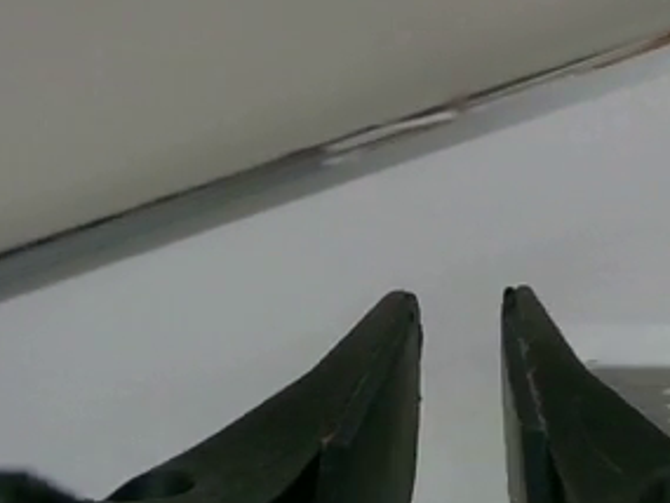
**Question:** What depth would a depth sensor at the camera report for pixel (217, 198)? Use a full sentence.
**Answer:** From the viewpoint of this photo, pixel (217, 198) is 0.583 metres away.

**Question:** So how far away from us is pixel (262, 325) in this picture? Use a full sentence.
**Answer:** The distance from the camera to pixel (262, 325) is 0.511 metres.

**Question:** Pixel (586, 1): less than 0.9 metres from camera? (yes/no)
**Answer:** yes

